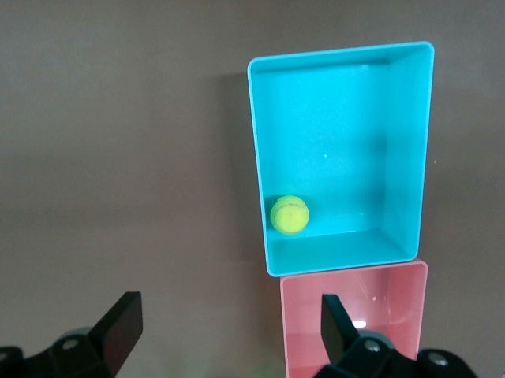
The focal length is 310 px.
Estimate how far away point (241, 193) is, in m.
0.533
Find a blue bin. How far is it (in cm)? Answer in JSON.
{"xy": [402, 150], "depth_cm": 47.0}
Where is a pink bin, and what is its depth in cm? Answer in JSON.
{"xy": [410, 316], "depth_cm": 54.3}
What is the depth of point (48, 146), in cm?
48.9
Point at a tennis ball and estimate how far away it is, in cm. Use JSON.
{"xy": [289, 214], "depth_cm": 49.1}
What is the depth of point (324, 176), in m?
0.531
